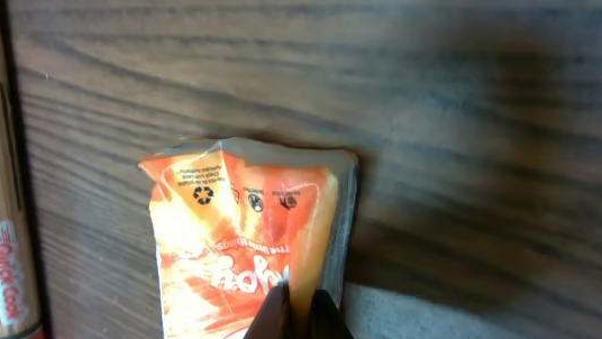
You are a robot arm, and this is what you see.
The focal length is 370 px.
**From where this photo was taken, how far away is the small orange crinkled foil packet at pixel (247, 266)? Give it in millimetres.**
approximately 105 mm

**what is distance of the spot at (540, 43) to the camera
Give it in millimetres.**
approximately 73 mm

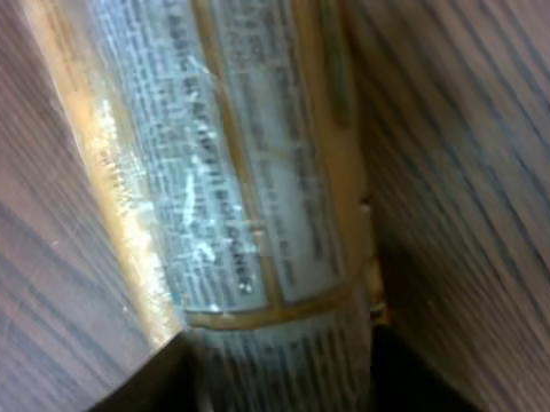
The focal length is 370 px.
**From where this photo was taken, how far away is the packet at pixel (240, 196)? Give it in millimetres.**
approximately 65 mm

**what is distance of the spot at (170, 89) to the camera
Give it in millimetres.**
approximately 64 mm

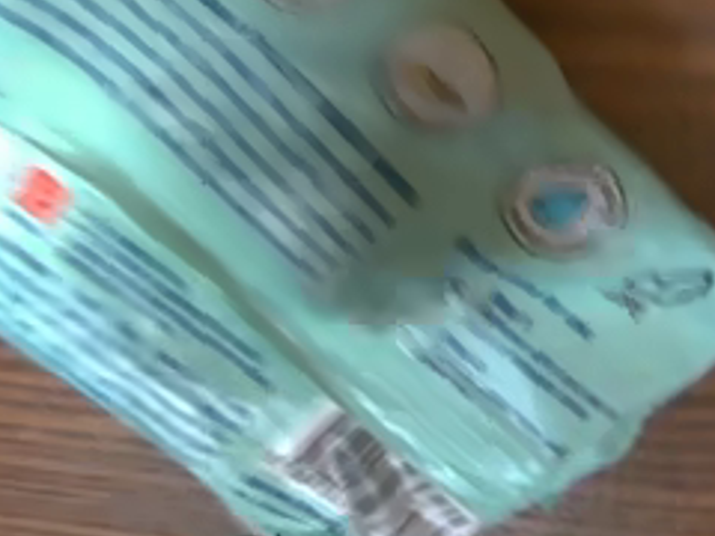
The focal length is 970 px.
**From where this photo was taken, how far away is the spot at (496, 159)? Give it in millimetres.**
approximately 111 mm

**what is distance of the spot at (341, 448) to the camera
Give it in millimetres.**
approximately 126 mm

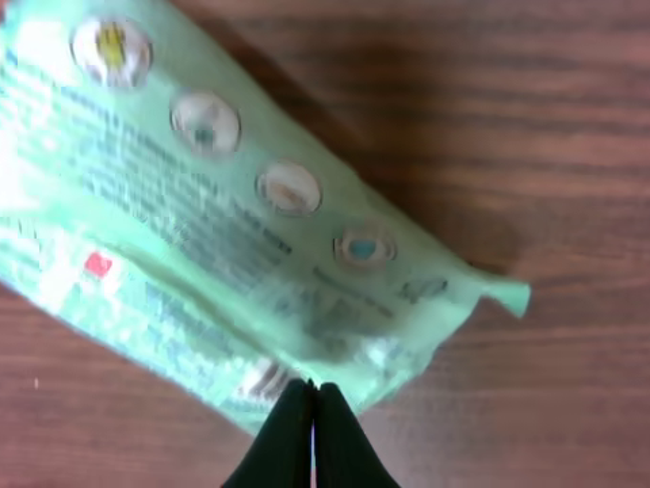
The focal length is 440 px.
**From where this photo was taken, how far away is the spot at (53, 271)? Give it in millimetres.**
approximately 93 mm

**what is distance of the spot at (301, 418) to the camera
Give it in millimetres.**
approximately 75 mm

